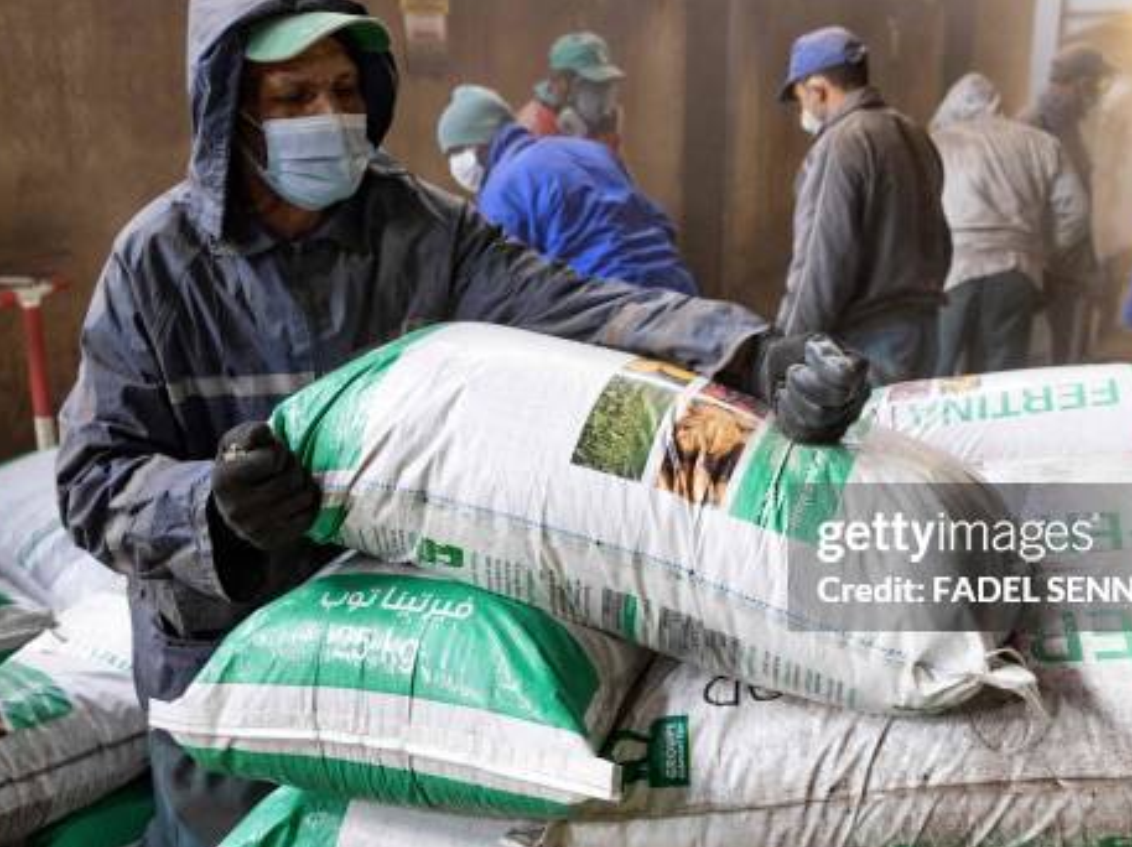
The 3D distance between the green baseball cap at (310, 33) and the worker wearing hooded jacket at (303, 313) comes to 0.4 m.
The distance from the camera to the worker wearing hooded jacket at (303, 313) is 1.9 m.
From the lens, the black work glove at (263, 489) is about 1.6 m away.
In this image, the depth of the worker wearing blue cap at (863, 214) is roughly 3.4 m.
The black work glove at (263, 489) is approximately 0.1 m in width.
The z-distance from the camera to the green baseball cap at (310, 33) is 1.9 m.
